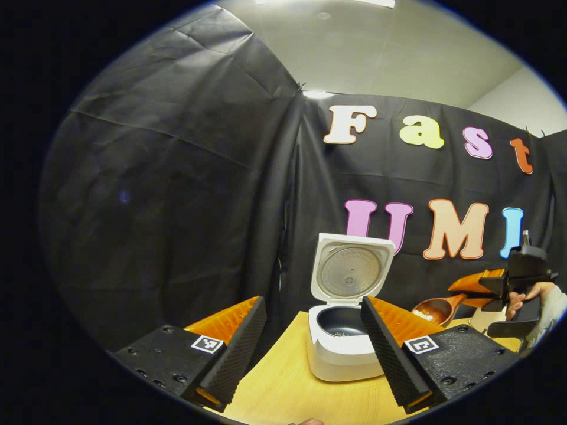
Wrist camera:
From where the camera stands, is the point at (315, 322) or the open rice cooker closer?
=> The open rice cooker is nearer.
